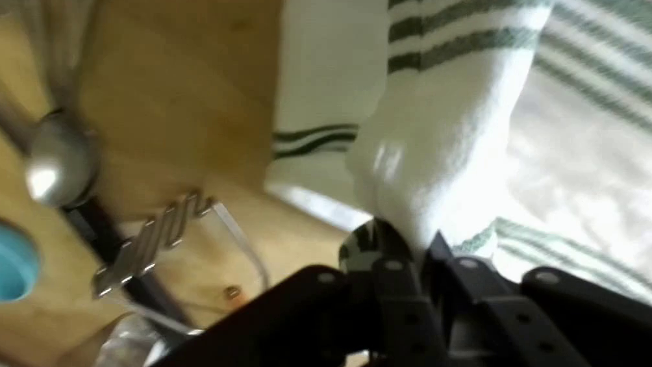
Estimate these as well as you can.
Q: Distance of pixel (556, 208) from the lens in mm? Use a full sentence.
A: The camera is separated from pixel (556, 208) by 277 mm.
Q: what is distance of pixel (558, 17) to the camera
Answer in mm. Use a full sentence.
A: Pixel (558, 17) appears at a camera distance of 218 mm.
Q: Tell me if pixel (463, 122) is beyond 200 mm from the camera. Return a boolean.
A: False
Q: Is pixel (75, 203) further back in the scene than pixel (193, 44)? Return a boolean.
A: True
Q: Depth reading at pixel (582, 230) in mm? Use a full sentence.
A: Pixel (582, 230) sits 284 mm from the camera.
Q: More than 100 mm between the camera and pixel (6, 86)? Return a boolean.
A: True
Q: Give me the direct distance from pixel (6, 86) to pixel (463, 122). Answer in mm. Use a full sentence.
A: The real-world distance between pixel (6, 86) and pixel (463, 122) is approximately 277 mm.
